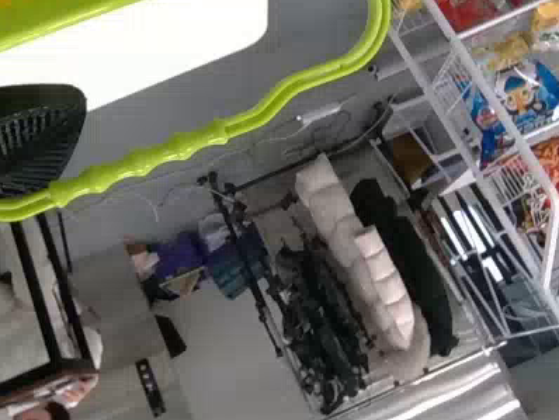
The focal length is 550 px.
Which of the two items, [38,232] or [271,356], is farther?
[271,356]

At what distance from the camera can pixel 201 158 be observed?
119.31 inches

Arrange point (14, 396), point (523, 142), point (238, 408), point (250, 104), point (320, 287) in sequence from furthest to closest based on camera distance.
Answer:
point (238, 408) → point (320, 287) → point (250, 104) → point (14, 396) → point (523, 142)

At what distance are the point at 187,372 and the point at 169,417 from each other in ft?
4.058

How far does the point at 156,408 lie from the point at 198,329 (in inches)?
52.62

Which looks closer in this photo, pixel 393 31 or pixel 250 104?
pixel 393 31

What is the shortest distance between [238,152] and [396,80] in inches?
39.22

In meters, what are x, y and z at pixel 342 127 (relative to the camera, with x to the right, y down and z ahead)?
(0.383, -0.523, 3.516)

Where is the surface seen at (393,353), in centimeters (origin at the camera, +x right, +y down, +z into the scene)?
(63.6, 80.8, 326.0)

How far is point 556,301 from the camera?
1.416 m

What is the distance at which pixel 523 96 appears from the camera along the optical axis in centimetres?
143.3

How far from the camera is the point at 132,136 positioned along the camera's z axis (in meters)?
2.518

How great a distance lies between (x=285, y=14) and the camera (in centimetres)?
218.5

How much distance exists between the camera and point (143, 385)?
3.566 m

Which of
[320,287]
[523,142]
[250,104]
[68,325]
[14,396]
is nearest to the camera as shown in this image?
[523,142]

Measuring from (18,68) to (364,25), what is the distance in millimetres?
2113

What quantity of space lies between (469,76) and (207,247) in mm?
3077

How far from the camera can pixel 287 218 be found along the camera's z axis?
334.4cm

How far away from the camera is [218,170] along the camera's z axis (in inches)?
129.41

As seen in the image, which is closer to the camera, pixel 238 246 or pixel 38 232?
pixel 38 232

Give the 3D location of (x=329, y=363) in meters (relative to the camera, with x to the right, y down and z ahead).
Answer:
(0.261, 0.829, 3.091)

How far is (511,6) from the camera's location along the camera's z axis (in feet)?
4.901

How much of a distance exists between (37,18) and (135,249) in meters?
3.743
